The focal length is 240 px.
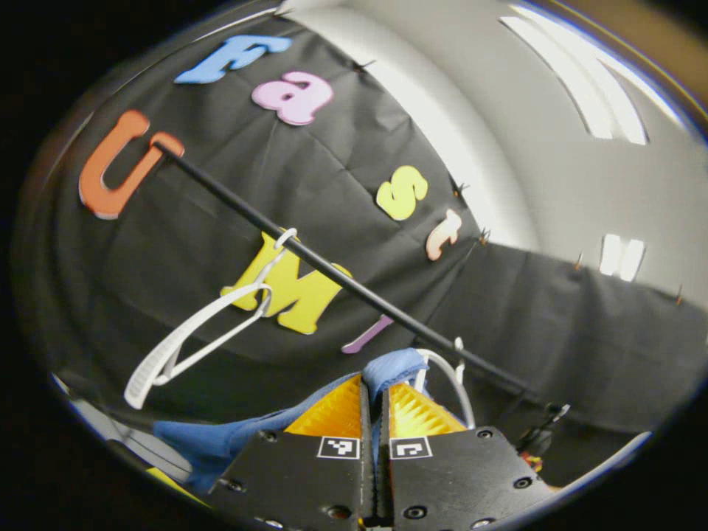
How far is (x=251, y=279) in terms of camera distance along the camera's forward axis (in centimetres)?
60.1

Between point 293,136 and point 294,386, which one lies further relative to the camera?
point 294,386

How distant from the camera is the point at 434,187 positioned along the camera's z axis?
34.03 inches

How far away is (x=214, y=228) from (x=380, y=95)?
2.316ft

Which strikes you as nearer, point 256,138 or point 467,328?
point 256,138

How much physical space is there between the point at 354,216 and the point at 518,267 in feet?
2.435

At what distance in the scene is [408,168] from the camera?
765mm

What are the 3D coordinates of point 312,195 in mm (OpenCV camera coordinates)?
(-122, -225, 641)

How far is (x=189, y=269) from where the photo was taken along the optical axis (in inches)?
19.95

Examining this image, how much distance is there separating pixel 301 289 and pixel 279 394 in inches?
17.85

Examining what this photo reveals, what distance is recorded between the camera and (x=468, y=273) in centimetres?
103.9

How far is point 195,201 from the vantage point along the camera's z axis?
0.477m

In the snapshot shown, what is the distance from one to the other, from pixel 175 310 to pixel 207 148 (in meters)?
0.475

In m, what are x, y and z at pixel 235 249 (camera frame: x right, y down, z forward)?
(-0.313, -0.048, 0.567)

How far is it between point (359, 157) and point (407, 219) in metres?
0.318

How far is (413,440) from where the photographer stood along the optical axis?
6.1 centimetres

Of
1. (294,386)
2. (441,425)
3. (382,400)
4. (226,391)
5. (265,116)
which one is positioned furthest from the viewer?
(294,386)

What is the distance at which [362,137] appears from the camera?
0.643 meters

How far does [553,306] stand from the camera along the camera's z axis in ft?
2.050

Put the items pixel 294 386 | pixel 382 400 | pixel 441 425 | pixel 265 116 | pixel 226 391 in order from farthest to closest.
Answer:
pixel 294 386 > pixel 226 391 > pixel 265 116 > pixel 382 400 > pixel 441 425

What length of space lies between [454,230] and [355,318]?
0.618m

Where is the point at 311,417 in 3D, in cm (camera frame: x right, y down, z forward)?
(-2.1, 7.8, 8.6)

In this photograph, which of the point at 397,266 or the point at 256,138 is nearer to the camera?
the point at 256,138
